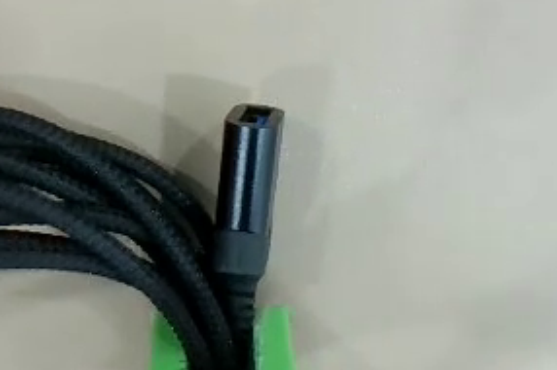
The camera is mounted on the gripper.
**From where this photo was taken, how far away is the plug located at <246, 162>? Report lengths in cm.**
Roughly 13.1 centimetres

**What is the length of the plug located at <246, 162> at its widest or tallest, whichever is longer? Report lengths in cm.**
Roughly 3.8 centimetres

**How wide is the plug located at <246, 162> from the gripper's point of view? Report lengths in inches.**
Roughly 0.4 inches

